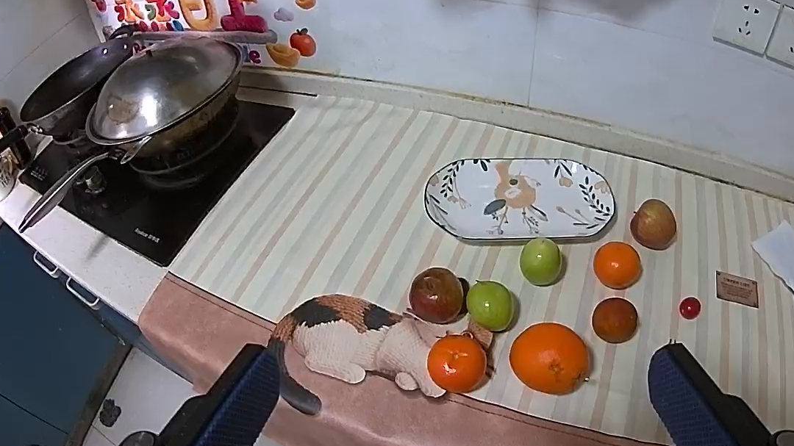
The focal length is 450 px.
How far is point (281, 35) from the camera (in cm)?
78.8
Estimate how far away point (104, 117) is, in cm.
55.5
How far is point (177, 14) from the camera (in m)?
0.808
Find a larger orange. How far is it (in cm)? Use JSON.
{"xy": [551, 358], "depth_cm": 43.7}
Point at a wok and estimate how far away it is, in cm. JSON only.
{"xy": [174, 89], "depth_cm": 58.8}
